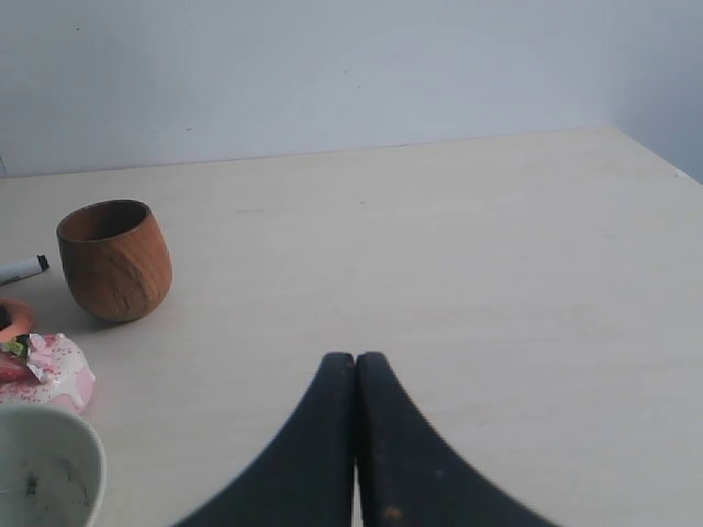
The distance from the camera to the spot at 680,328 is 38.6 centimetres.
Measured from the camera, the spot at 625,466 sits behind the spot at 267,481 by 22.7 centimetres.
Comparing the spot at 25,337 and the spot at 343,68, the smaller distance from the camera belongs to the spot at 25,337.
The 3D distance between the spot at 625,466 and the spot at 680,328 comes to 13.6 centimetres.
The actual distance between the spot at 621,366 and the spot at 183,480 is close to 28.1 centimetres.
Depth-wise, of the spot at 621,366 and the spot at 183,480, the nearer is the spot at 183,480.
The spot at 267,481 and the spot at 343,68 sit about 62.7 centimetres from each other.
